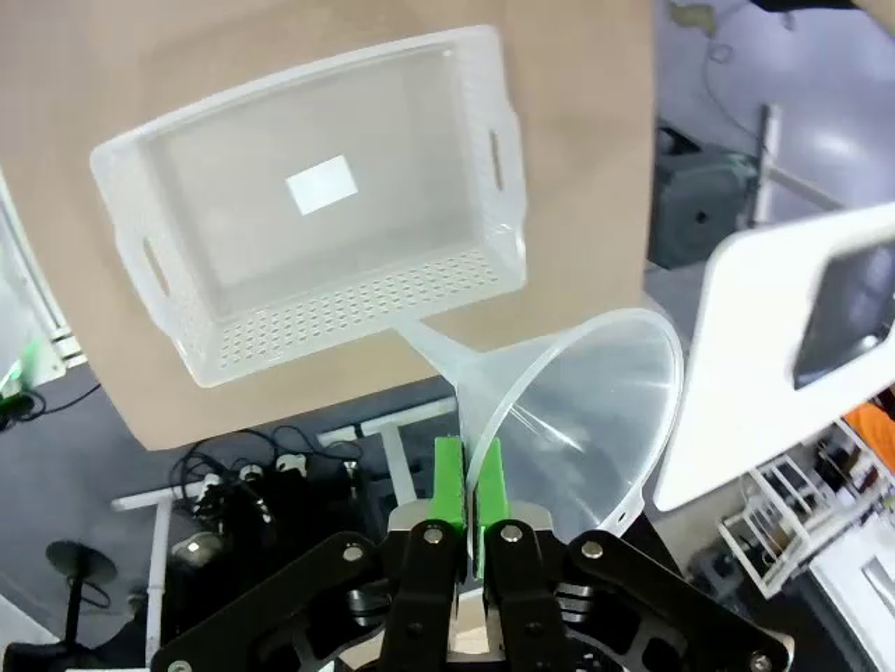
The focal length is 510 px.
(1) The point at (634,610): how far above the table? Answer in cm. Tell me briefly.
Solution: It's 38.5 centimetres up.
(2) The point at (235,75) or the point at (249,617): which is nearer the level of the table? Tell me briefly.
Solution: The point at (235,75) is lower.
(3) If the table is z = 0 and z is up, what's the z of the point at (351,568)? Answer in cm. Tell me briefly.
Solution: Its height is 36.0 centimetres.
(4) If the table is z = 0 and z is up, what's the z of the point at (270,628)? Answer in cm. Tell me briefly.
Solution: It's 37.2 centimetres up.
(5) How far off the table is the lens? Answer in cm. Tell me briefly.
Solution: The camera is at 41.3 centimetres.
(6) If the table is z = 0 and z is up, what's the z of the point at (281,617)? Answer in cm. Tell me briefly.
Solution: It's 37.0 centimetres up.
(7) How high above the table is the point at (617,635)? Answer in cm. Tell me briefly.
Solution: It's 38.6 centimetres up.
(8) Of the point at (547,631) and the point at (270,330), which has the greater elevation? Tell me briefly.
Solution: It's the point at (547,631).
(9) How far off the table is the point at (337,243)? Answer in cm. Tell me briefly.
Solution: Its height is 0.0 centimetres.
